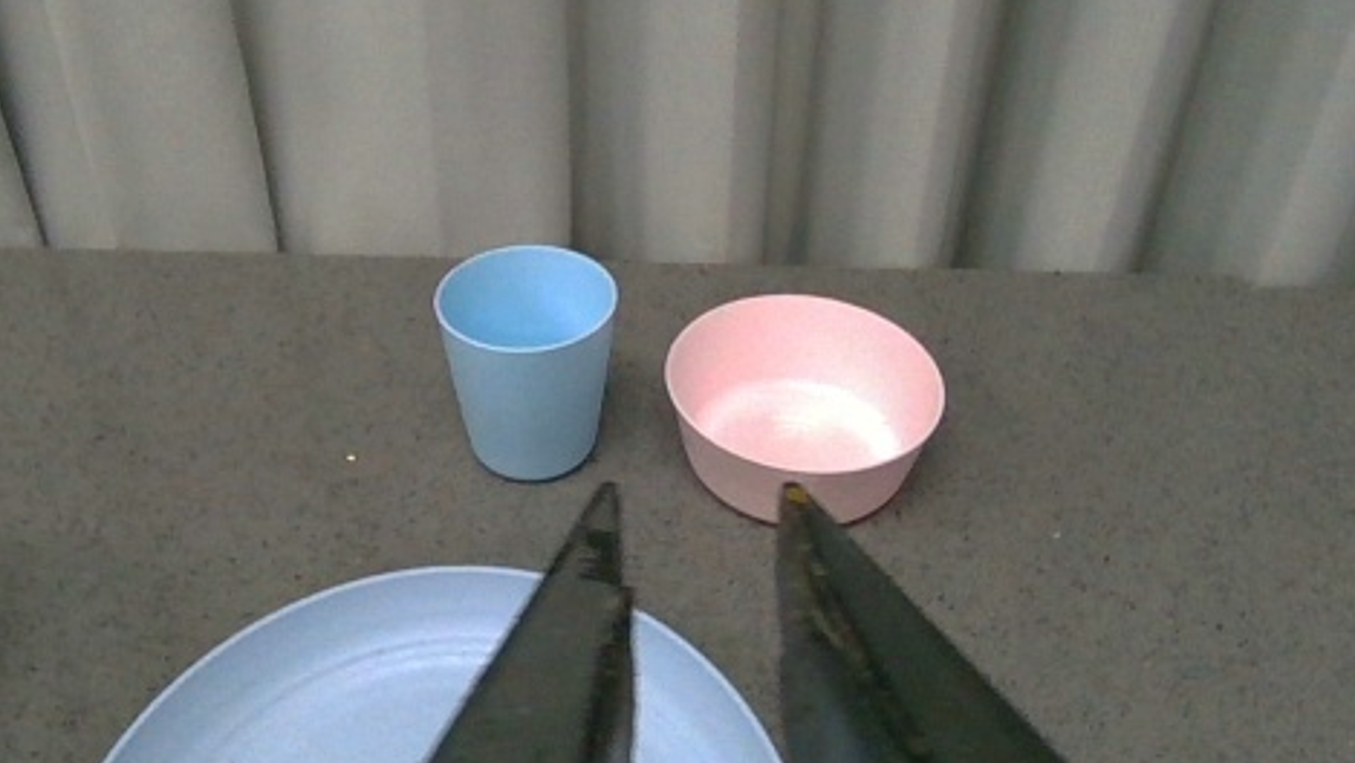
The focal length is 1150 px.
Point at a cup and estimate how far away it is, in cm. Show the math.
Location: (524, 310)
Endpoints: (513, 245), (566, 473)
Span in pixels = √((566 - 513)² + (473 - 245)²) = 234 px
Physical span ≈ 10.4 cm
Depth = focal length × physical span / span in pixels = 1150 × 10.4 / 234 = 51.1 cm
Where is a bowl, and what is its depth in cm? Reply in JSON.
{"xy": [793, 385], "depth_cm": 55.3}
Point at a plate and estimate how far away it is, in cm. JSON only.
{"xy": [278, 747], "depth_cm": 38.6}
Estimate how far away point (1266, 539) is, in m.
0.475
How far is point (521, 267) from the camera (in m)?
0.522
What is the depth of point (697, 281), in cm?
65.5
